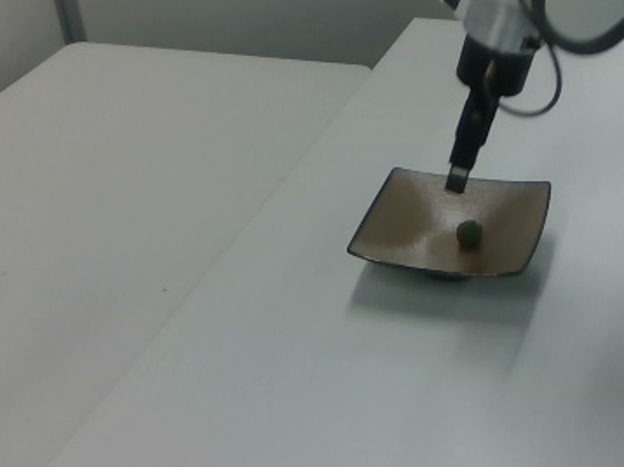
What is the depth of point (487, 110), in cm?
111.9
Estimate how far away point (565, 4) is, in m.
0.928
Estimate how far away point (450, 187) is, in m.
1.163
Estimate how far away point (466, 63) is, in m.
1.109
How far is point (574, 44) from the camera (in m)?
0.951
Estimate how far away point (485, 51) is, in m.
1.093
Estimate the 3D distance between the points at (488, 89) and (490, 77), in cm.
1.4
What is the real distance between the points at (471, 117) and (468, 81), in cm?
4.3
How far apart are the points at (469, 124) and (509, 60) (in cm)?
7.6
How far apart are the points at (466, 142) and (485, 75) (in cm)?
7.0
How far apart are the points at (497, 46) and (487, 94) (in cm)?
5.8
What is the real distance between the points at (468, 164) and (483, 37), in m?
0.132
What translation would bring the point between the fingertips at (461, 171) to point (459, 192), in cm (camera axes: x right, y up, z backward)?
-0.6, -2.8, 4.0
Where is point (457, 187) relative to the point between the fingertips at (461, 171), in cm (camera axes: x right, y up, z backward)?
-0.9, -2.4, 5.2
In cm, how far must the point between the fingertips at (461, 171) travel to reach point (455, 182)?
5.9
